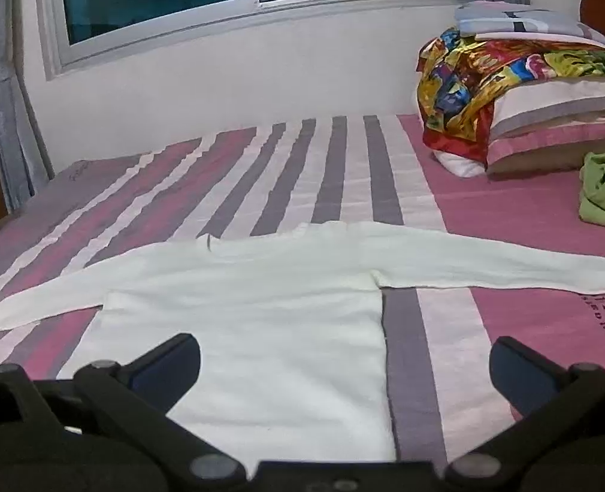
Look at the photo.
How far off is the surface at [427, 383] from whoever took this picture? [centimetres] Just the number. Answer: 38.5
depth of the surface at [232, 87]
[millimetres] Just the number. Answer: 1486
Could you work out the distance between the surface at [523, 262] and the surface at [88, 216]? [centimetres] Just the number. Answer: 94.5
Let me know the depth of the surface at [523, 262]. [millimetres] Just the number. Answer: 536
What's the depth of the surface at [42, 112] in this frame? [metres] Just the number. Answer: 1.550
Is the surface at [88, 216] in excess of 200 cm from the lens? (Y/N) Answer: N
